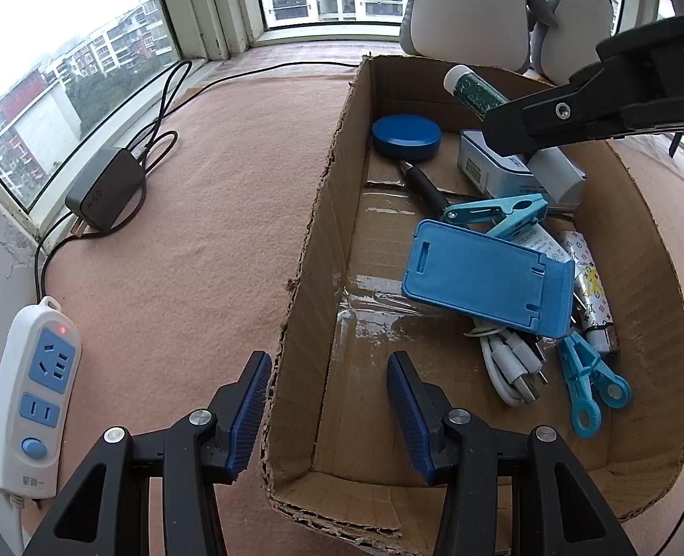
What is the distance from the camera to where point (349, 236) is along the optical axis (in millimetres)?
161

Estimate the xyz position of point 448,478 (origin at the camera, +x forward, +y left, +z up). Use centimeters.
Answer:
(6.4, -2.9, -5.3)

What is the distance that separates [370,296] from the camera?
0.489ft

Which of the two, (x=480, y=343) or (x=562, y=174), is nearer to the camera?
(x=562, y=174)

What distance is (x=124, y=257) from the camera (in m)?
0.18

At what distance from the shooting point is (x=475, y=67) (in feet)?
0.56

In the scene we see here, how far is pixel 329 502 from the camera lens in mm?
68

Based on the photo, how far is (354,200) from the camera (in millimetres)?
165

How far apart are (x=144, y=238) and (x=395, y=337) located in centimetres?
18.6

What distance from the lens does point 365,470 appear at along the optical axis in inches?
4.25

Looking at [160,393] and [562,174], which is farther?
[160,393]

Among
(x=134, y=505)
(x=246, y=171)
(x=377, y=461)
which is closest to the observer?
(x=134, y=505)

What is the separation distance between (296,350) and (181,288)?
0.372ft

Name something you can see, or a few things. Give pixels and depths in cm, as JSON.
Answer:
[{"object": "cardboard box", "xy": [313, 257], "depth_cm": 10.1}]

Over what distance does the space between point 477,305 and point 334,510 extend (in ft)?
0.30

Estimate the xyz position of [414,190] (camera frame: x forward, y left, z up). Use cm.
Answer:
(18.0, -4.5, 5.4)

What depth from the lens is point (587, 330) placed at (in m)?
0.12

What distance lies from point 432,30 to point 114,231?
40.1cm
